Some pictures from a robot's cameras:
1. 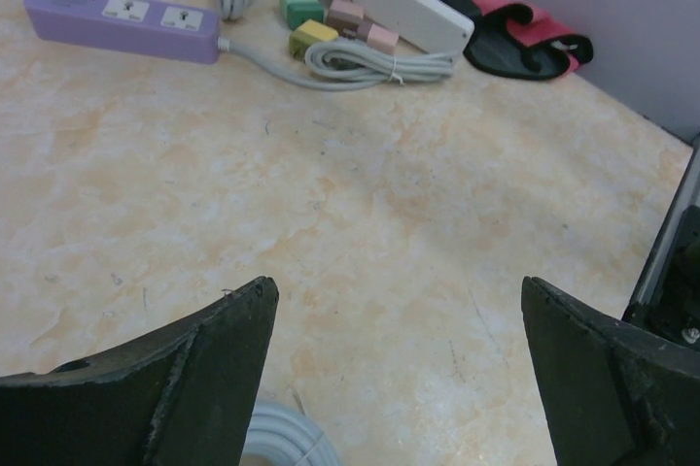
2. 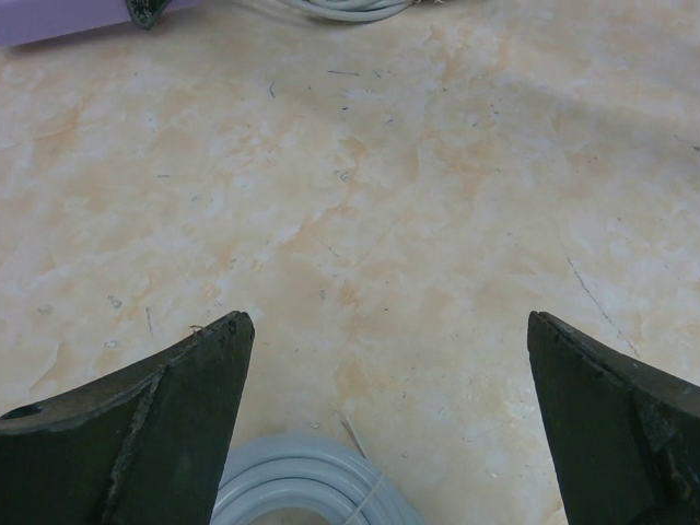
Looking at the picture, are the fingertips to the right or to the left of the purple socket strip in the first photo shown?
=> right
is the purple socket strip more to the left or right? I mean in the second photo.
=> left
